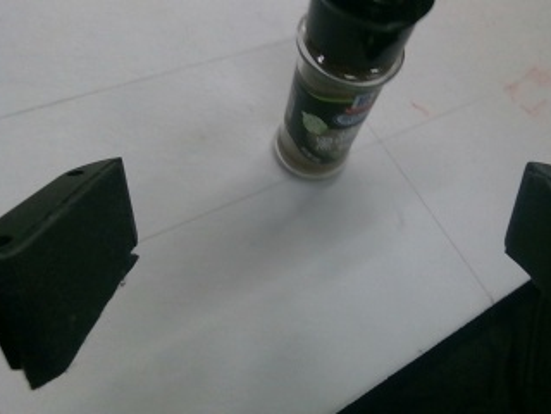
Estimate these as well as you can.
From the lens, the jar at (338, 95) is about 0.14 m away.
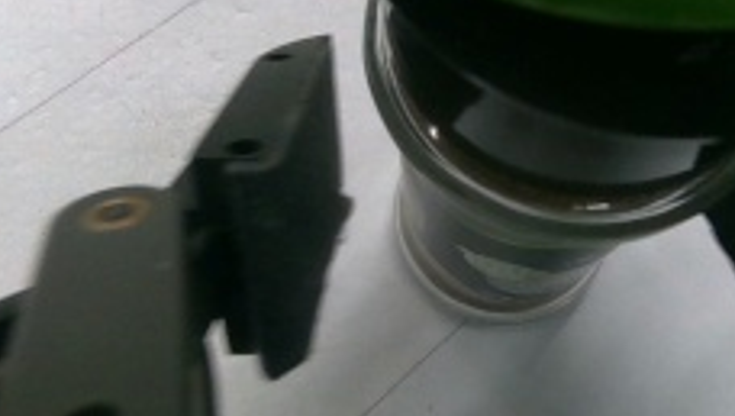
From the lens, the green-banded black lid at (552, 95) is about 0.05 m away.
